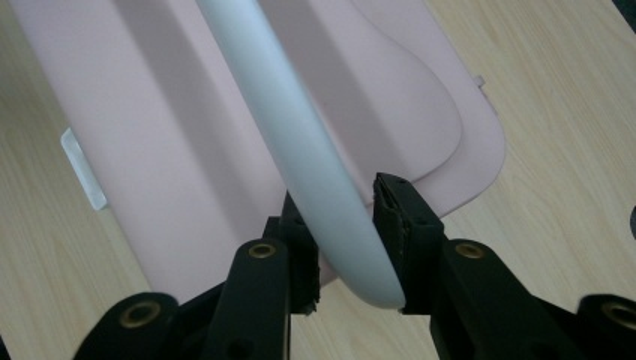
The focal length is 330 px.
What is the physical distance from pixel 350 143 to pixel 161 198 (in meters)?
0.080

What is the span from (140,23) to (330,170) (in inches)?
5.14

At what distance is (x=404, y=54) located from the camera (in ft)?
0.509

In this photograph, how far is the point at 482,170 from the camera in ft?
0.476

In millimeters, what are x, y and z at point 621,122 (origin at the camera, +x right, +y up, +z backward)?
(267, 50, -284)

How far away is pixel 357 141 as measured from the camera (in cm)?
14.2

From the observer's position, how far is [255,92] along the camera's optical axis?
6.8 cm

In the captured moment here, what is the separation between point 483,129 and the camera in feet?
0.496

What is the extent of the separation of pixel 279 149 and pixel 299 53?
3.89 inches

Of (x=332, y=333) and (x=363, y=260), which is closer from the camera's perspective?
(x=363, y=260)

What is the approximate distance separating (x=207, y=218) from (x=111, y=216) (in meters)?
0.191

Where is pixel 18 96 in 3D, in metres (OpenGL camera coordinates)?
(-0.257, 0.071, -0.279)

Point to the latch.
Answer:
(81, 179)

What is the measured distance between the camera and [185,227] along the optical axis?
12.6cm

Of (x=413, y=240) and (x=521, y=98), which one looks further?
(x=521, y=98)

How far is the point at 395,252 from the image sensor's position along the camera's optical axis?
8.2 cm

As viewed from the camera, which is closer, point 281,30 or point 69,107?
point 69,107

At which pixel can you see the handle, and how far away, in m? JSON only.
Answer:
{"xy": [308, 150], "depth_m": 0.068}

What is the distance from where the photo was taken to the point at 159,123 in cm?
13.5
